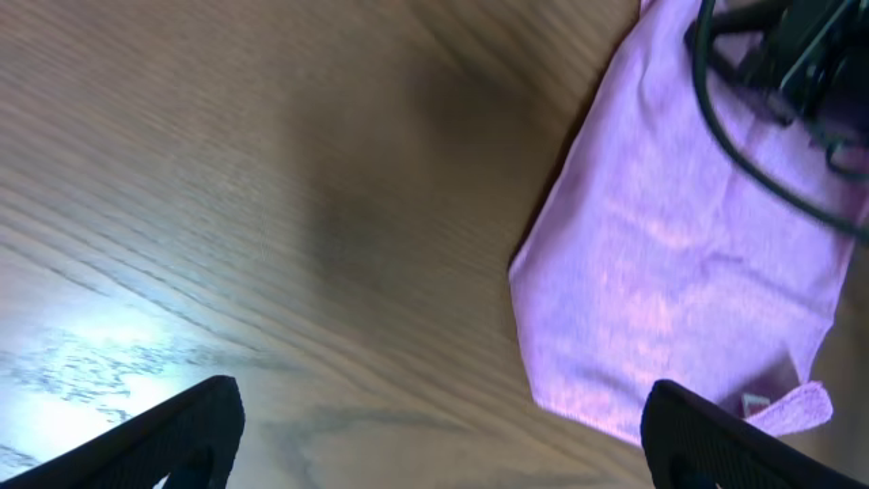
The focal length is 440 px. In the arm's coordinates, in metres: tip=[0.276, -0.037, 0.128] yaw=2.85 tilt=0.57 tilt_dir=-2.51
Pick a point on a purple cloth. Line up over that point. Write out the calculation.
Purple cloth: at (676, 276)
Where the gripper would land: (336, 308)
Gap right in the picture: about 0.226 m
Gap up in the picture: about 0.012 m
Picture right, in the arm's axes = (cos(yaw), sin(yaw)) = (cos(2.85), sin(2.85)) = (-0.958, 0.287)
Picture up, in the arm's axes = (-sin(yaw), cos(yaw)) = (-0.287, -0.958)
Move = gap right * picture right + gap up * picture up = 0.226 * (-0.958, 0.287) + 0.012 * (-0.287, -0.958) = (-0.220, 0.053) m
Goal = tip + move = (0.276, -0.037) + (-0.220, 0.053) = (0.056, 0.016) m
Distance to move = sqrt((-0.220)^2 + 0.053^2) = 0.226 m
Already lined up (within 0.02 m)? 0.226 >= 0.02, so no
